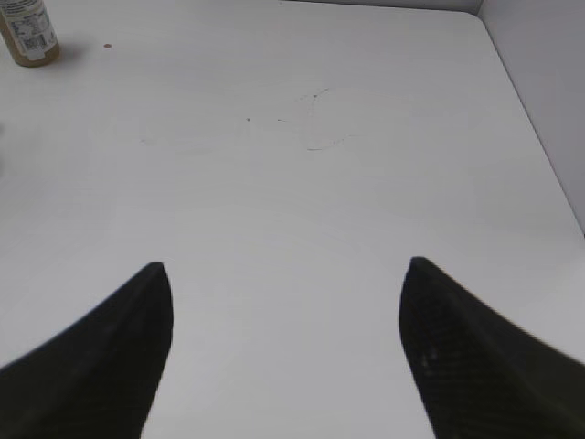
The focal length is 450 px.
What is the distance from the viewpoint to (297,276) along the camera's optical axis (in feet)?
1.178

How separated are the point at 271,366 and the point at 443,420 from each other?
0.764 ft

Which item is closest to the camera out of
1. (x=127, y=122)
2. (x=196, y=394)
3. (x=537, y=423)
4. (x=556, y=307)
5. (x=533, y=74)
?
(x=537, y=423)

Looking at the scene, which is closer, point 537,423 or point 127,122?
point 537,423

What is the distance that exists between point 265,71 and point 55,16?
0.284 metres

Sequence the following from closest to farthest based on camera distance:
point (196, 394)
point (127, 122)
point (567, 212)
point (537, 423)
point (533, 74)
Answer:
point (537, 423), point (196, 394), point (567, 212), point (127, 122), point (533, 74)

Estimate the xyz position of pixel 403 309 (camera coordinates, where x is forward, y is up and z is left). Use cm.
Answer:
(12.0, -2.8, -2.9)

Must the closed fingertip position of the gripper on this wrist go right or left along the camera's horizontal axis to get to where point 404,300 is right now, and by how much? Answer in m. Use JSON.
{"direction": "right", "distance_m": 0.030}

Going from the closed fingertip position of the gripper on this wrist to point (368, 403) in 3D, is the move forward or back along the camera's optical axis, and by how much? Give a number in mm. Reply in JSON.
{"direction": "forward", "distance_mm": 183}

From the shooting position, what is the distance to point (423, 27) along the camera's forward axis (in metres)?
0.607

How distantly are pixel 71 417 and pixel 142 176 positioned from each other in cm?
37.0

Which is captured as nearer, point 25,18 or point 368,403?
point 368,403

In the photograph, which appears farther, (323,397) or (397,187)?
(397,187)

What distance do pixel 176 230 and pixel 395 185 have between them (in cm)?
20.5

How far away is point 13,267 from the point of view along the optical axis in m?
0.350

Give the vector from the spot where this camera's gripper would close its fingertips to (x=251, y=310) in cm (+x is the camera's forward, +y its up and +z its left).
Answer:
(21.8, -5.6, 3.1)

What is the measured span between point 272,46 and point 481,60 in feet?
0.858

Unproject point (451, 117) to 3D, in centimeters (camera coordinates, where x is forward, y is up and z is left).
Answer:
(49.4, 9.3, -17.2)

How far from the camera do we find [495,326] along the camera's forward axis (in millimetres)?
86

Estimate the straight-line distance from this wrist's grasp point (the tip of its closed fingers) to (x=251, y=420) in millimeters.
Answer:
209

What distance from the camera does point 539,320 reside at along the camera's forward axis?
34.9 cm

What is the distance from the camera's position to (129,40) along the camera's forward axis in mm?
549

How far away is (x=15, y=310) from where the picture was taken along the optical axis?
329mm

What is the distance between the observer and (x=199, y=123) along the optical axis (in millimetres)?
464

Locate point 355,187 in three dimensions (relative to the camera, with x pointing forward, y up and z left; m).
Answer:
(0.422, 0.014, -0.057)

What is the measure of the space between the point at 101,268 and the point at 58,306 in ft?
0.130

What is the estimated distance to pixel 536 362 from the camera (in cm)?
7.4
